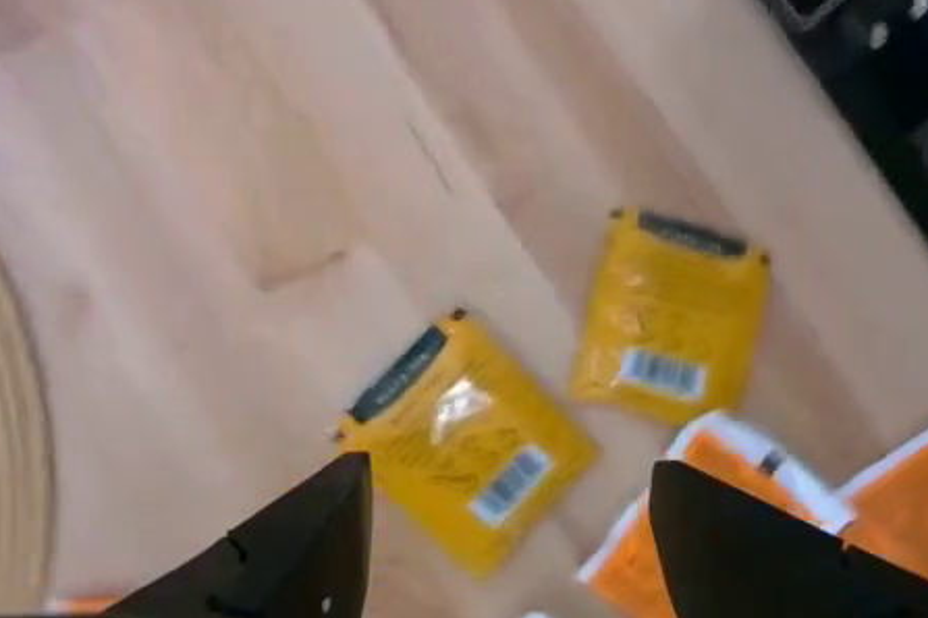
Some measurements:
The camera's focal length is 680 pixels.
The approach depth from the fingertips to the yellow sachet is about 12 cm.
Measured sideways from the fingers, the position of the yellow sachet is 1 cm to the left.
